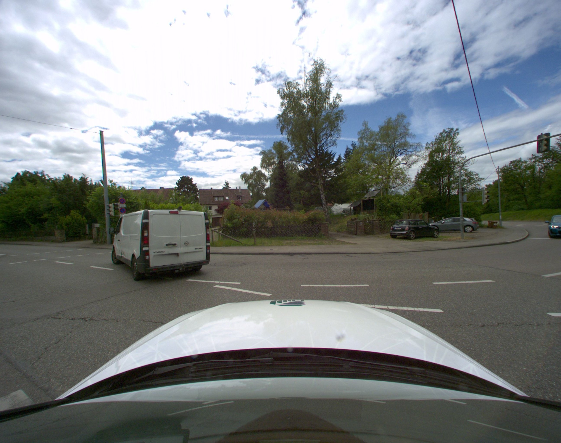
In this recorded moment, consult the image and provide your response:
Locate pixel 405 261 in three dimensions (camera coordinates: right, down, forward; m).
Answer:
(4.43, 1.50, 7.68)

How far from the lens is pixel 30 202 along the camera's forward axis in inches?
949

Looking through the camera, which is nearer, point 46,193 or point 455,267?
point 455,267

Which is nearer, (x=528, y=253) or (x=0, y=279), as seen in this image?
(x=0, y=279)

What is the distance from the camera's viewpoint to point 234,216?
14.9m

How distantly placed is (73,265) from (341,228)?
18633mm

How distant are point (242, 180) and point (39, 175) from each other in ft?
114

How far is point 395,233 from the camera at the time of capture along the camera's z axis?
1526 centimetres

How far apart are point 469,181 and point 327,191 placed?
22691 millimetres

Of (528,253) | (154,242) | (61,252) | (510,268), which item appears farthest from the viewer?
(61,252)

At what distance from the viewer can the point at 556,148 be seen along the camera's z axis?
58.1 m

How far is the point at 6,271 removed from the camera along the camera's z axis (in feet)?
25.4

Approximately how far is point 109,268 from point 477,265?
12617mm

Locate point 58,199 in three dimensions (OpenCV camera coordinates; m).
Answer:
(-23.32, -2.09, 21.62)

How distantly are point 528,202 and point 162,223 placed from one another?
94.4 m

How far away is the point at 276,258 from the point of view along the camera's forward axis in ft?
29.6

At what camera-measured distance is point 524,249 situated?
978 centimetres

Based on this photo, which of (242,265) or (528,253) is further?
(528,253)

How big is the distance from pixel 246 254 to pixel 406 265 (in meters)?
6.81

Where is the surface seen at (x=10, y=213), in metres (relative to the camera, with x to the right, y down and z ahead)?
(-30.87, -0.74, 23.70)

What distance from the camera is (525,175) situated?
61671mm

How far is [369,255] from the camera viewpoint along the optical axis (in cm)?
941

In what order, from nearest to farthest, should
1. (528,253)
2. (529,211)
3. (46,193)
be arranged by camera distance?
(528,253) → (46,193) → (529,211)
